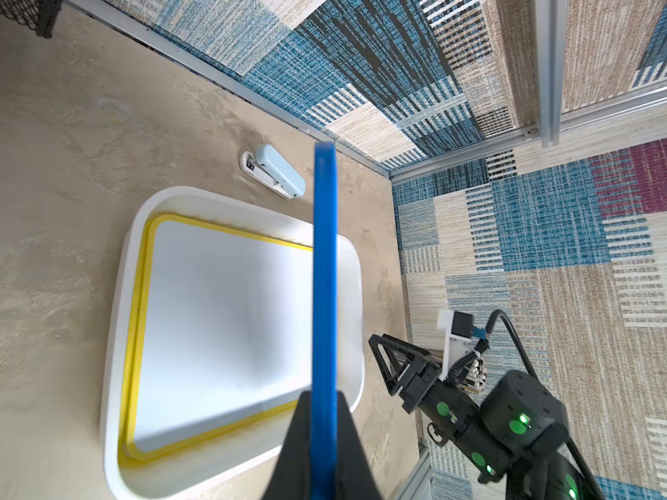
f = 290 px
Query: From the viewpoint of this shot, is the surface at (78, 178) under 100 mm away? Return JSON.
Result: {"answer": false}
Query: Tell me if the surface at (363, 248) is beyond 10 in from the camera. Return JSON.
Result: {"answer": true}
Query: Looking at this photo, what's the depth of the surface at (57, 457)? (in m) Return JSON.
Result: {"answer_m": 0.225}
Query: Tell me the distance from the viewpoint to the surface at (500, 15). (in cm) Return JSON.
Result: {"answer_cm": 39.2}
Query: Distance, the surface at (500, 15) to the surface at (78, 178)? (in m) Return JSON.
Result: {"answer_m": 0.534}
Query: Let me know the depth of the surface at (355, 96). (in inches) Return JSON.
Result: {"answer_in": 20.6}
